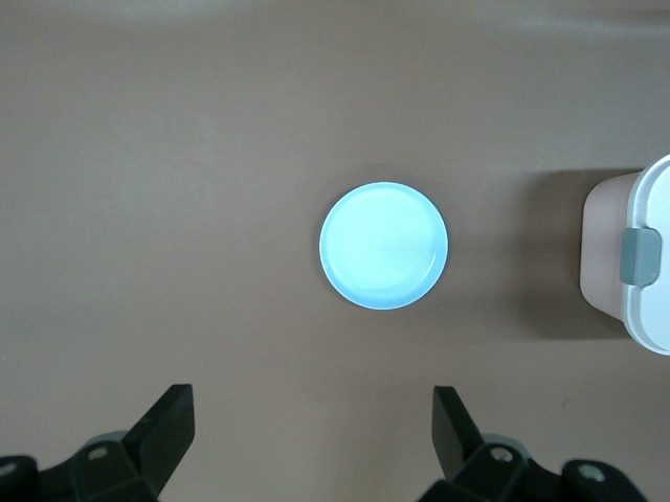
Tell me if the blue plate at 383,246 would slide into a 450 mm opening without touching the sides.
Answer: yes
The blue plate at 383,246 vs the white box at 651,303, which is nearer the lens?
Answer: the white box
